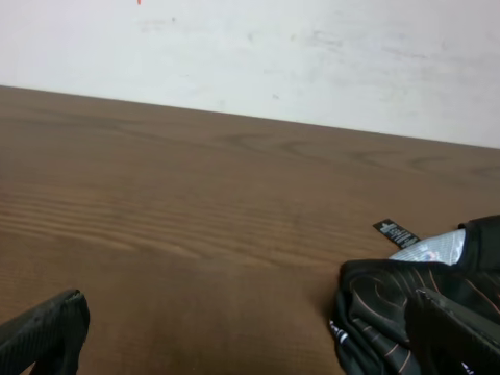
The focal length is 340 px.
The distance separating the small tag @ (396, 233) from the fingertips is 0.33 metres.
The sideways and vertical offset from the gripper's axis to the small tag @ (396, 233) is 0.17 metres right and 0.14 metres down.
